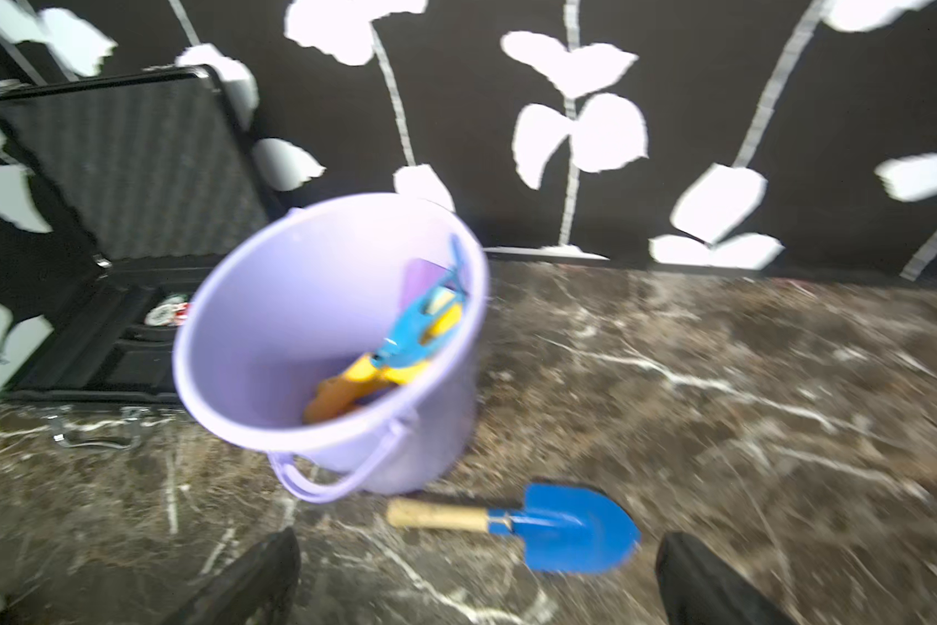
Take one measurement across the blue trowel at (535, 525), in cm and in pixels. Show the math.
Actual span ≈ 21.3 cm
Opposite edges: (387, 510), (639, 537)
Span in pixels = sqrt((639 - 387)^2 + (537 - 510)^2) = 253 px
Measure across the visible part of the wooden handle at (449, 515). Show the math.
Actual span ≈ 8.6 cm
Opposite edges: (387, 512), (487, 518)
Span in pixels = sqrt((487 - 387)^2 + (518 - 512)^2) = 100 px
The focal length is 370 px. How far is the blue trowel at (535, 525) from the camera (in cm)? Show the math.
Distance from the camera = focal length * actual span / span in pixels = 370 * 21.3 / 253 = 31.2 cm
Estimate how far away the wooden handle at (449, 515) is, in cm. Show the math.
Distance from the camera = focal length * actual span / span in pixels = 370 * 8.6 / 100 = 31.8 cm
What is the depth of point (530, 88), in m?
0.383
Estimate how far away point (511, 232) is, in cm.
52.7
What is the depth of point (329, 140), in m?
0.479
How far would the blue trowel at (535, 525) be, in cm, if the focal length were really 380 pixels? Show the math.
Distance from the camera = focal length * actual span / span in pixels = 380 * 21.3 / 253 = 32.0 cm
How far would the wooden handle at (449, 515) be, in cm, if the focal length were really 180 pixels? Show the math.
Distance from the camera = focal length * actual span / span in pixels = 180 * 8.6 / 100 = 15.5 cm
